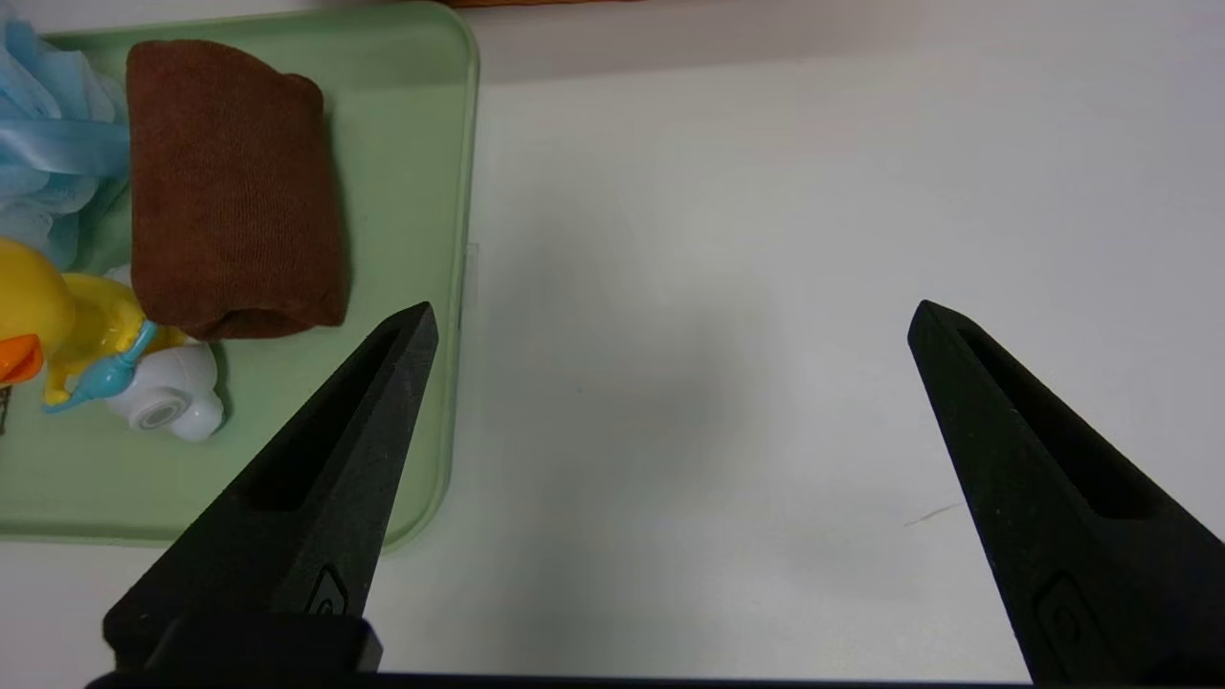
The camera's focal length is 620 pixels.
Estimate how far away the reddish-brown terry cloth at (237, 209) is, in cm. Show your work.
True size: about 12.4 cm
Edge pixels: (233, 48), (241, 337)
Size in pixels = sqrt((241 - 233)^2 + (337 - 48)^2) = 289 px
Distance from the camera = focal length * true size / size in pixels = 620 * 12.4 / 289 = 26.6 cm
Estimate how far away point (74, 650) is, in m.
0.281
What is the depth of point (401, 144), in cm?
31.1
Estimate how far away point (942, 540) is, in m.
0.241
